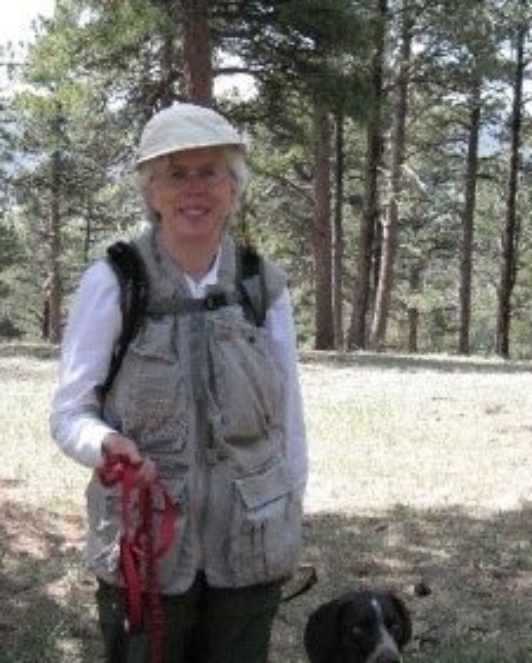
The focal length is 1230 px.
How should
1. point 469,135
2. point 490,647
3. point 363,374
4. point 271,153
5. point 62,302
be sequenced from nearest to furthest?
point 490,647 < point 363,374 < point 271,153 < point 469,135 < point 62,302

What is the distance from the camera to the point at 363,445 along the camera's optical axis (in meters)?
10.0

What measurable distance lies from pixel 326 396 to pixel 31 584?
24.2ft

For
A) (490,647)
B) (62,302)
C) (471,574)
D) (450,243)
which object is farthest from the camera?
(62,302)

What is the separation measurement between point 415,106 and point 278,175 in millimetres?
3986

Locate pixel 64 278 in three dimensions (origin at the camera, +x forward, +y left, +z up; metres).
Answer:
(49.00, 7.98, 2.08)

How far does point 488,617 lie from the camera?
5644 mm

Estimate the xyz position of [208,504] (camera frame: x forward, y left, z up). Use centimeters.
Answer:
(298, 14, -42)

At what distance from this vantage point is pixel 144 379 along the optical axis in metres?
2.92

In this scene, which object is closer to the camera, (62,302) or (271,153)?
(271,153)

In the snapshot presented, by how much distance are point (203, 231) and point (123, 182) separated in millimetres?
17616

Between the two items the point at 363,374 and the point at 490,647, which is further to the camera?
the point at 363,374

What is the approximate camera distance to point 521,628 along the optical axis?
18.0ft

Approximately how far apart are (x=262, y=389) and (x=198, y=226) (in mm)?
420

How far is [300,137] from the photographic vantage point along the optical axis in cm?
1896

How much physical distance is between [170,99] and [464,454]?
10.9 m

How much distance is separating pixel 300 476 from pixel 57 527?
4178mm

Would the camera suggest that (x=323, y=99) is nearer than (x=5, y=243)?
Yes

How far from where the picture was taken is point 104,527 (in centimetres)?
295

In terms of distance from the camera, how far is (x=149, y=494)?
285 cm

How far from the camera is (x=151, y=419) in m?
2.93

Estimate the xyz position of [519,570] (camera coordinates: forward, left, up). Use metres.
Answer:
(6.45, -1.34, -1.26)

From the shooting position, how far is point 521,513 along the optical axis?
305 inches
